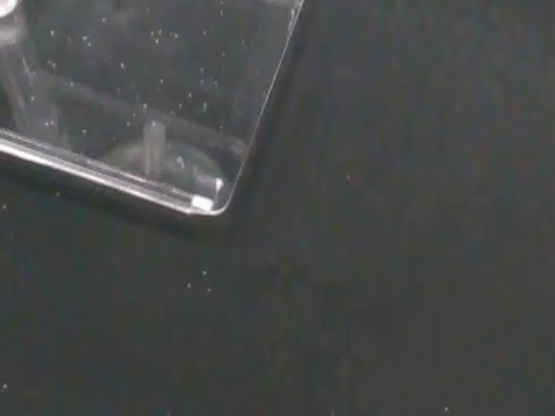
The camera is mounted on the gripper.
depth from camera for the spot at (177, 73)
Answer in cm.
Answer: About 36.0 cm.
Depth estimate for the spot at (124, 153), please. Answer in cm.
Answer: About 35.1 cm.
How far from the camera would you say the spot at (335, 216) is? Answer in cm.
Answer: About 35.6 cm.
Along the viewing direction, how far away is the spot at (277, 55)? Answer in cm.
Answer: About 36.7 cm.
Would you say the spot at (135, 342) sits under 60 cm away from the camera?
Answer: Yes.
